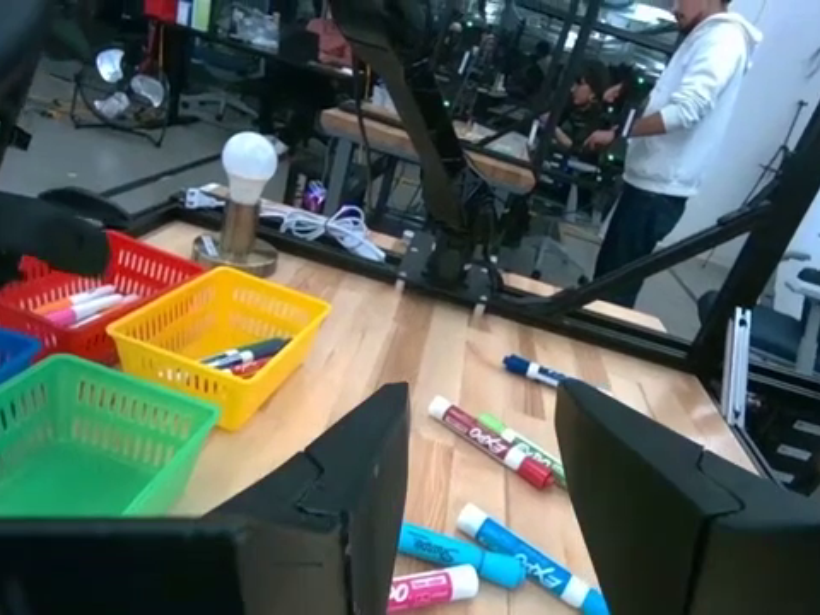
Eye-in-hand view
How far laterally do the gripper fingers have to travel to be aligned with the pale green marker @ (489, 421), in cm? Right: 3.4 cm.
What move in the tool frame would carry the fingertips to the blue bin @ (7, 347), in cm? Left: 28.2 cm, down: 8.3 cm and forward: 21.9 cm.
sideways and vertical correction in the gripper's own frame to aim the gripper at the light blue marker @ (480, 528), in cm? Right: 1.8 cm and down: 20.7 cm.
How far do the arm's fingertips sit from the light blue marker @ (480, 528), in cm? 28.9 cm.
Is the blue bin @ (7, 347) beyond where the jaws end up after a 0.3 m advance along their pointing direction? No.
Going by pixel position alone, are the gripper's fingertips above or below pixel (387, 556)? Above.
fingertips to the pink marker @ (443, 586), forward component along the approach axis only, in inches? 5.9 in.
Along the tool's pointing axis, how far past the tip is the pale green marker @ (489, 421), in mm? 331 mm.
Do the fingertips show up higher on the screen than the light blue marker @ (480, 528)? Yes.
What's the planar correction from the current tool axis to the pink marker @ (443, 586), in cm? Left: 0.7 cm and down: 20.4 cm.
